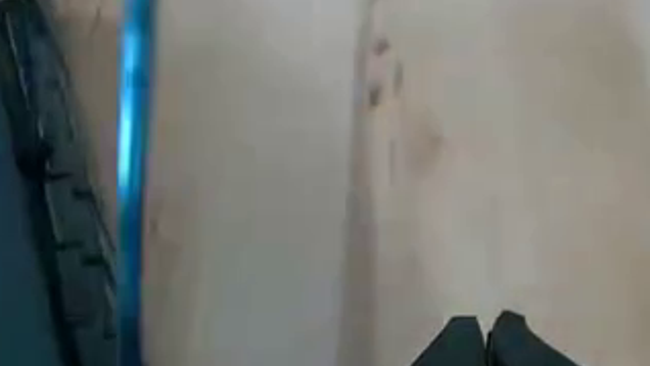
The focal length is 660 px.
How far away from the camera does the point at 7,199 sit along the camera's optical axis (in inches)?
6.91

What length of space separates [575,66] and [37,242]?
0.162m

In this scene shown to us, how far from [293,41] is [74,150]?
0.071m

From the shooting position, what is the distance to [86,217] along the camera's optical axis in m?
0.177

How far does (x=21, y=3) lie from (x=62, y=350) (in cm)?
11.4

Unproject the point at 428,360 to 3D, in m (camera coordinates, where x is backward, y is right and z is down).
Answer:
(-0.084, 0.013, 0.023)

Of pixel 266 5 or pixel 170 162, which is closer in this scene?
pixel 170 162

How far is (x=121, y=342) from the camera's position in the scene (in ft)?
0.519

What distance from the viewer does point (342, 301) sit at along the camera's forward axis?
0.165 m

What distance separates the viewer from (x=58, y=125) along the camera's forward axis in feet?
0.632

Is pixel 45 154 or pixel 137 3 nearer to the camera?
pixel 45 154

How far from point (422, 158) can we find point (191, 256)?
68 millimetres

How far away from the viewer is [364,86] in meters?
0.202

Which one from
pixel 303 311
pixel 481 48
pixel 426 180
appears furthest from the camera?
pixel 481 48

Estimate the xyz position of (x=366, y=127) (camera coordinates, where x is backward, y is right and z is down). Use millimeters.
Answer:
(-194, 13, -16)

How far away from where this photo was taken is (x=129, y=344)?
0.158 meters

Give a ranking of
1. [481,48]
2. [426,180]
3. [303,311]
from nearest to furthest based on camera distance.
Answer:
[303,311] < [426,180] < [481,48]

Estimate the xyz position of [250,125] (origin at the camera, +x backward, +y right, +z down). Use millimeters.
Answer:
(-195, -20, -16)

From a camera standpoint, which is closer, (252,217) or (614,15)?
(252,217)

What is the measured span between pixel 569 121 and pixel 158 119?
4.72 inches

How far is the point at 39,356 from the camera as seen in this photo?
0.154m

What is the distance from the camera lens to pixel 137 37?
0.698ft

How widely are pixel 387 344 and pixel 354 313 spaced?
11 mm
